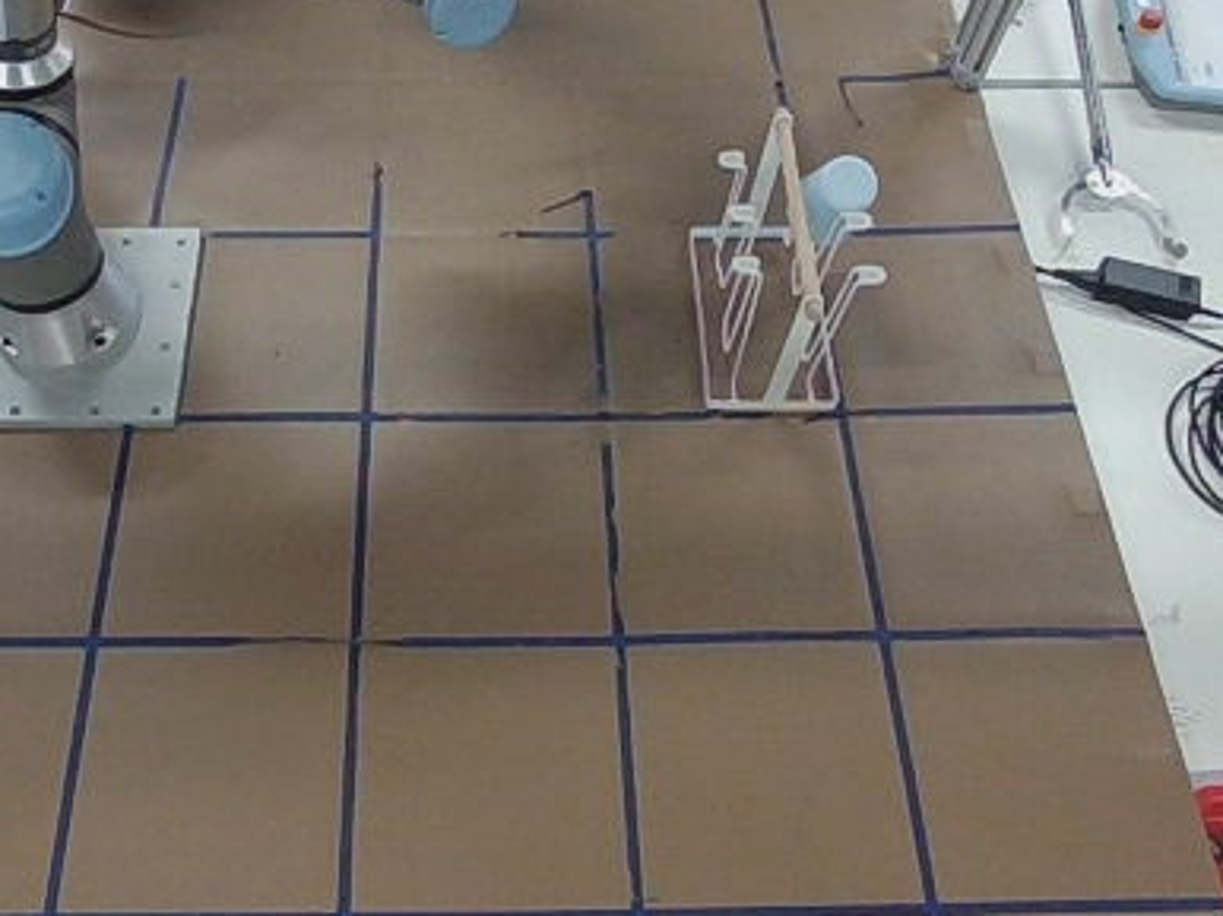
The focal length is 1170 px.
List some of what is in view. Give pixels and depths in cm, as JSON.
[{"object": "blue teach pendant", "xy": [1199, 33], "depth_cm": 151.8}, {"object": "black power adapter", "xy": [1139, 280], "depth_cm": 133.0}]
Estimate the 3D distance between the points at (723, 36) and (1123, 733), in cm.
92.1
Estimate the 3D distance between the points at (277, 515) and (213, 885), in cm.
34.2
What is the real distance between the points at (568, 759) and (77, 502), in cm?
53.1
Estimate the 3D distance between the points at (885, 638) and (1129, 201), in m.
0.719
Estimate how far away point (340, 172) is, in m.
1.346
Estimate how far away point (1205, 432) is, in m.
1.244
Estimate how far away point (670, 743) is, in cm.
101.2
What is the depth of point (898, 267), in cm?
126.5
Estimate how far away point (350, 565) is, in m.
1.097
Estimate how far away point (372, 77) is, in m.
1.422
